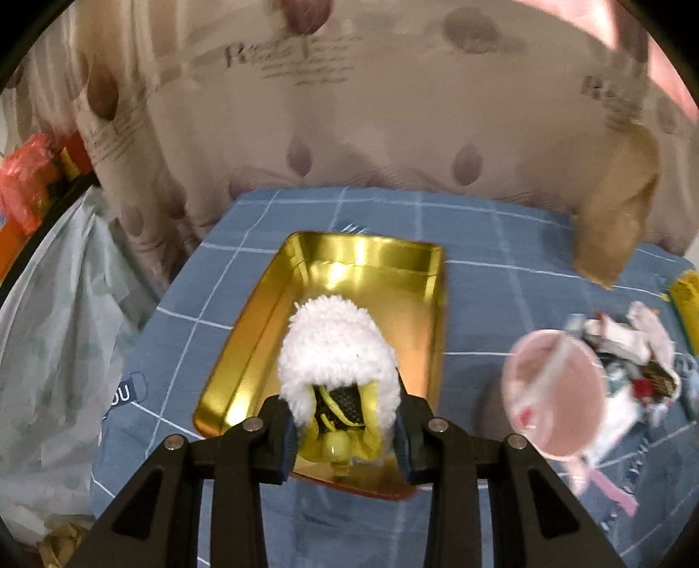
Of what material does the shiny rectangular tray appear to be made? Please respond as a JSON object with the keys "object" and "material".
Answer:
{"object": "tray", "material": "metal"}
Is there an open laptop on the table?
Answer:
No, there is not.
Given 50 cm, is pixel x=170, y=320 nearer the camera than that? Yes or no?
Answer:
Yes.
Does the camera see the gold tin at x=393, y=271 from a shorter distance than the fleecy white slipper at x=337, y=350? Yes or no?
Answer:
No.
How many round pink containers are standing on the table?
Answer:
There is one round pink container on the table.
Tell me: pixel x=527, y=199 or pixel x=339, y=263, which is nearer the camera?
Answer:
pixel x=339, y=263
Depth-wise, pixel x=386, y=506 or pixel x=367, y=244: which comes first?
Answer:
pixel x=386, y=506
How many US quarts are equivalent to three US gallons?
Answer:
Twelve quarts.
